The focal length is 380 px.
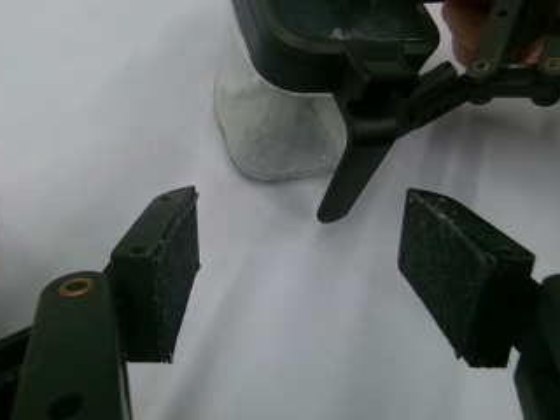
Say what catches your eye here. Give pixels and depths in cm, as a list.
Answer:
- lid latch [350, 179]: 15.6 cm
- container [277, 132]: 19.0 cm

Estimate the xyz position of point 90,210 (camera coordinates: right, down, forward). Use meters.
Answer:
(-0.087, 0.000, 0.169)

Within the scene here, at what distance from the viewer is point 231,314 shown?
16.2 cm

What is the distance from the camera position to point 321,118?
0.19m

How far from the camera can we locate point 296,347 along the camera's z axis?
0.16 m

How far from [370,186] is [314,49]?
4.03 inches

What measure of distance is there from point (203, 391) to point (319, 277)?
0.234 feet

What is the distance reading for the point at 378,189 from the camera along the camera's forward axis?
217 millimetres

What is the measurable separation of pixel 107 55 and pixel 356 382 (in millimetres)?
217

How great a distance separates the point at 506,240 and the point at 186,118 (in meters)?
0.17

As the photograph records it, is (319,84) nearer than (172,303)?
No

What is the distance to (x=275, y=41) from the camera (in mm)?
132

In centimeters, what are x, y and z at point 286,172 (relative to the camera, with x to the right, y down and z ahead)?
(0.3, -2.0, 20.1)

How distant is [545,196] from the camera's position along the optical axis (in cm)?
24.8

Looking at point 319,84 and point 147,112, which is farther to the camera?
point 147,112

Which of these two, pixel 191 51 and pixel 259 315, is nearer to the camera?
pixel 259 315

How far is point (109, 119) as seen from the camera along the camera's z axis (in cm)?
19.5

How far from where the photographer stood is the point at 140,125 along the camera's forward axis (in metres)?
0.20
